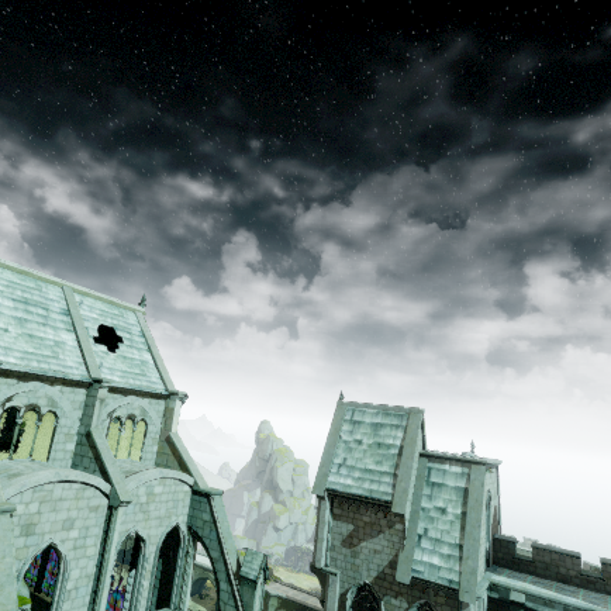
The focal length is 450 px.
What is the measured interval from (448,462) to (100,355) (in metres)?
21.0

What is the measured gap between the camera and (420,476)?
2651 cm

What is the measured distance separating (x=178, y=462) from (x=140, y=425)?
433cm

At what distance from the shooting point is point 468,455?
3158 cm

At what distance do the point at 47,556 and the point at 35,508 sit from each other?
17226 mm

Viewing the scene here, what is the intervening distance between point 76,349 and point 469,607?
23760 mm

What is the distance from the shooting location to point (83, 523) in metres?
19.0

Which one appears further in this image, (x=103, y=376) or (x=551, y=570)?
(x=551, y=570)

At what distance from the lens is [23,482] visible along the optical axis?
16616mm

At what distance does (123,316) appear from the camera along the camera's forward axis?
30023mm

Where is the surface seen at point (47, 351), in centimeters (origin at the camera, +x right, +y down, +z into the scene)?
(-1340, 245, 2209)

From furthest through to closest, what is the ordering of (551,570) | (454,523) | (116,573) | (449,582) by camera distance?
(116,573)
(551,570)
(454,523)
(449,582)

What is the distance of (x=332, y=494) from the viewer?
2649 cm

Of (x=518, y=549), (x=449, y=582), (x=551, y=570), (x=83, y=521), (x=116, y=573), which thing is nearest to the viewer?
(x=83, y=521)

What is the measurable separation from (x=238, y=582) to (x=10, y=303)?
61.2 feet

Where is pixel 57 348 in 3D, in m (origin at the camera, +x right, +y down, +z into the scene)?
(-13.28, 2.37, 22.81)

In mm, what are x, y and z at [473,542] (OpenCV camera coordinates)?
(8348, 12039, 23387)

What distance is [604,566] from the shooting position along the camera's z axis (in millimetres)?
25857

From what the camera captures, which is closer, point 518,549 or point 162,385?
point 162,385

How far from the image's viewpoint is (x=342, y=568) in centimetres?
2542

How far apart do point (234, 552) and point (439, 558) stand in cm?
1061

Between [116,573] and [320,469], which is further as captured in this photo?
[116,573]

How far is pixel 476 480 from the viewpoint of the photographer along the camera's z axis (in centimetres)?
2528
